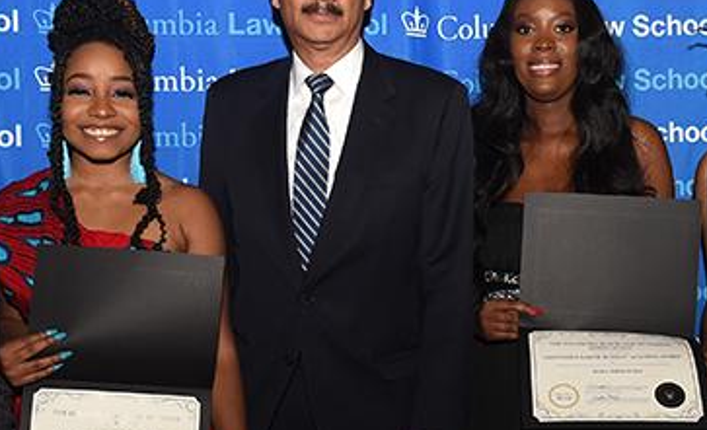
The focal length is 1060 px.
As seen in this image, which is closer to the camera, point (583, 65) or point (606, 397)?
point (606, 397)

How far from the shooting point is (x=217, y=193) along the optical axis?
2.77 metres

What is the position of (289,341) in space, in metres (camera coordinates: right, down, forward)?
(-0.16, 0.32, 2.65)

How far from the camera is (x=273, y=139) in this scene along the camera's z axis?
2.76 metres

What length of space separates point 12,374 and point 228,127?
0.87m

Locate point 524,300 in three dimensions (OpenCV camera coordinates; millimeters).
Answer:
(462, 232, 2865)

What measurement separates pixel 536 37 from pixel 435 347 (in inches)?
40.5

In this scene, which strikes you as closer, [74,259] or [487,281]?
[74,259]

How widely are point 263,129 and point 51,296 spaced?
2.49 ft

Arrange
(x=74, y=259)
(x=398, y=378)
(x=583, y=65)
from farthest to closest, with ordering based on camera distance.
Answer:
(x=583, y=65), (x=398, y=378), (x=74, y=259)

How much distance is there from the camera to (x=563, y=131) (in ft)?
10.5

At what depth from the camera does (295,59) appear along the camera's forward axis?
2.88 m

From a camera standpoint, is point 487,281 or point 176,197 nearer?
point 176,197

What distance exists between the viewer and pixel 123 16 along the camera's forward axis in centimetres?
260

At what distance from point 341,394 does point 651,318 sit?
2.84 ft

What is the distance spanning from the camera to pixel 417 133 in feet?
8.95

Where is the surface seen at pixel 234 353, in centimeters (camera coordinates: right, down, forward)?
(-29, 34, 256)

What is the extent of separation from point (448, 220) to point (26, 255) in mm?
1043

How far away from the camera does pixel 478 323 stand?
299cm

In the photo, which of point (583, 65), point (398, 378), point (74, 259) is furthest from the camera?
point (583, 65)

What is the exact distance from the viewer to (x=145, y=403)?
7.61 ft

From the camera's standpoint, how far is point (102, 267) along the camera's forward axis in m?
2.30

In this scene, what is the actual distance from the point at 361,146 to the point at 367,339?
19.3 inches
